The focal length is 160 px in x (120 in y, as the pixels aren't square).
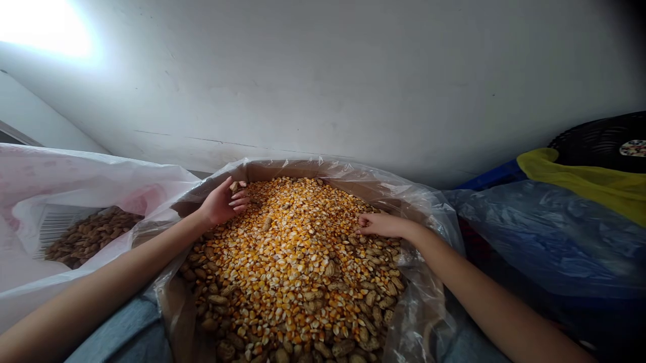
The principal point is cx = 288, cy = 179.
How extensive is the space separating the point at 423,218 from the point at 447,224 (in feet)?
0.11

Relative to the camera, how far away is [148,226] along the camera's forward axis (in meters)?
0.26

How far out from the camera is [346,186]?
17.00 inches

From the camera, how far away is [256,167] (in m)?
0.38

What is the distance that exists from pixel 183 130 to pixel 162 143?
12.2cm

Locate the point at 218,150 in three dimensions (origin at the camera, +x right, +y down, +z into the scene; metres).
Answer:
(-0.207, -0.116, 0.472)

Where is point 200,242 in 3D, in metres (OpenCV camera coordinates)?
(-0.158, 0.149, 0.286)

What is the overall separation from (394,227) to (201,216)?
1.065ft

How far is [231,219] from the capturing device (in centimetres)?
35.3

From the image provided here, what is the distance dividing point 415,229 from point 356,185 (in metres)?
0.19

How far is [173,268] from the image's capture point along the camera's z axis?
0.22 metres

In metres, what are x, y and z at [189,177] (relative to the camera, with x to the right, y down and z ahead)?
(-0.246, -0.008, 0.398)

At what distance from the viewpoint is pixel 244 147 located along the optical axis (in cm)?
44.4

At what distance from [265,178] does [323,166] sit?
164mm

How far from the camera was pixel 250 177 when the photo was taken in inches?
16.59

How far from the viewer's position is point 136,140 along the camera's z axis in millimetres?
493

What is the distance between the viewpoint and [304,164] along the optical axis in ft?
1.32

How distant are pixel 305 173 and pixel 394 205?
235mm
